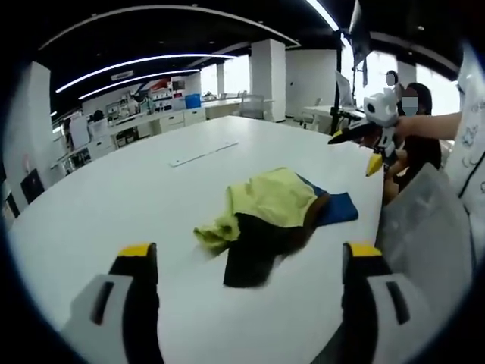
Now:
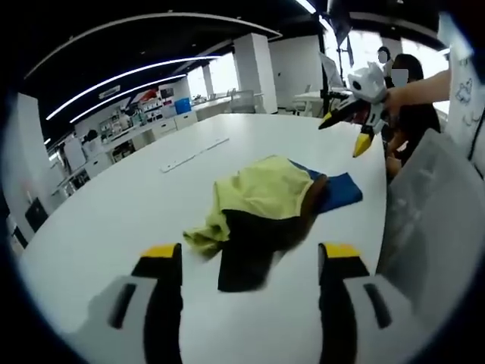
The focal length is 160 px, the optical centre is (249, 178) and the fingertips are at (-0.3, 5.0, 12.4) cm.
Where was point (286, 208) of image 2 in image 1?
[292, 218]
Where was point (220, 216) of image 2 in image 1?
[233, 218]
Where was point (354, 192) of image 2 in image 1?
[351, 211]
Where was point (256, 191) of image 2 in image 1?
[267, 200]
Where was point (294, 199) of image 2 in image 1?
[299, 211]
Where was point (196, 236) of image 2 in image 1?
[207, 233]
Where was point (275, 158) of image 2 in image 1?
[284, 170]
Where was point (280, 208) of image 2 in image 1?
[286, 217]
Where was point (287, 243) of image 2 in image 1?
[288, 249]
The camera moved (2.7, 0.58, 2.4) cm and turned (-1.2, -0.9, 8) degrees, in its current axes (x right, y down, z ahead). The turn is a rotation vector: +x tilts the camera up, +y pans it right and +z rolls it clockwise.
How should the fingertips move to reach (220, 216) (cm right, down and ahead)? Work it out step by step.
Match in image 1: (233, 218)
Lens distortion: small
Corrected for the turn = (233, 218) rotated by (1.2, 0.9, -8) degrees = (241, 216)
Shift in x = 241 - 220 = 21 px
Pixels from centre = 241 - 249 = -8 px
Depth = (focal length * move right - pixels from centre * move ahead) / shift = (160 * 2.7 - (-8) * 2.4) / 21 = (432 - (-19.2)) / 21 = 451.2 / 21 = 21.5 cm
Right of the camera = (x - centre x) * depth / focal length = (220 - 249) * 21.5 / 160 = -3.9 cm
Down from the camera = (y - centre y) * depth / focal length = (216 - 178) * 21.5 / 160 = 5.1 cm
From the fingertips = (right, down, depth) - fingertips = (-3.9, 5.1, 21.5) - (-0.3, 5.0, 12.4) = (-3.6, 0.1, 9.1) cm
Would closing now pinch that exact spot? no
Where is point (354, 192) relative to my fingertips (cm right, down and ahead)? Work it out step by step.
Match in image 1: (351, 211)
Lens distortion: too large to triangulate
Estimated depth ~ 25.8 cm
Right of the camera ~ 20.1 cm
Down from the camera ~ 2.7 cm
From the fingertips = (right, down, depth) - fingertips = (20.1, 2.7, 25.8) - (-0.3, 5.0, 12.4) = (20.4, -2.3, 13.4) cm
Would closing now pinch that exact spot? no
